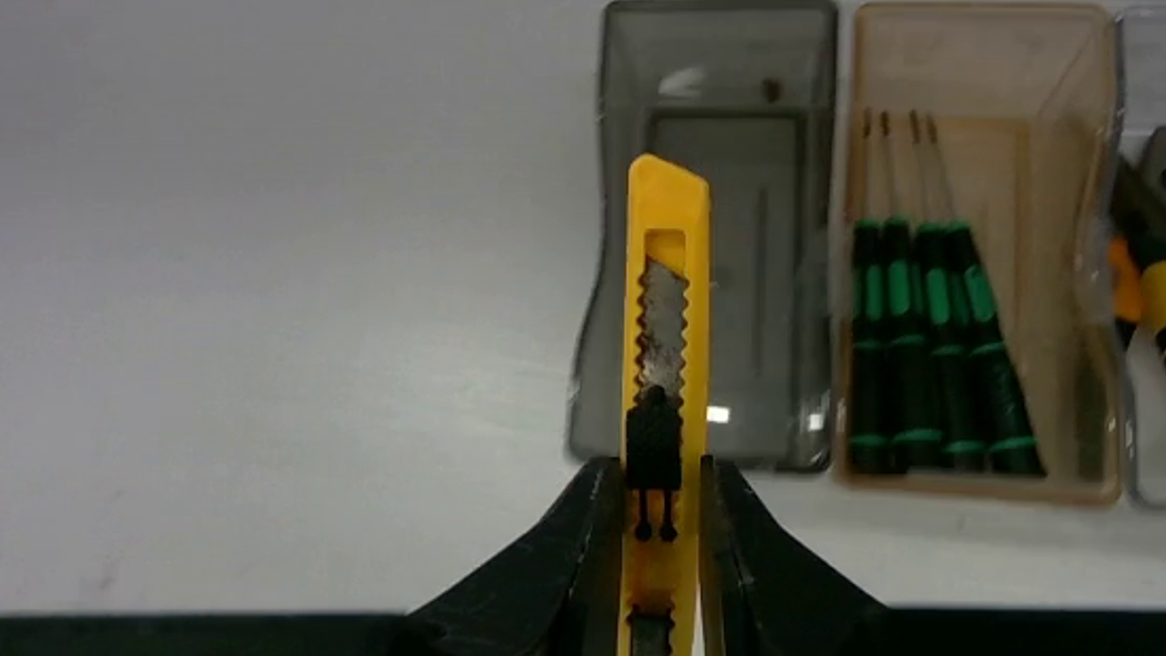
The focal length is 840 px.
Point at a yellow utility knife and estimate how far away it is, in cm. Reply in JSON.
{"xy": [669, 199], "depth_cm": 12.9}
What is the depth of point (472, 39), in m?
0.364
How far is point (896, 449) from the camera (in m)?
0.287
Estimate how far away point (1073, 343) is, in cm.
29.1
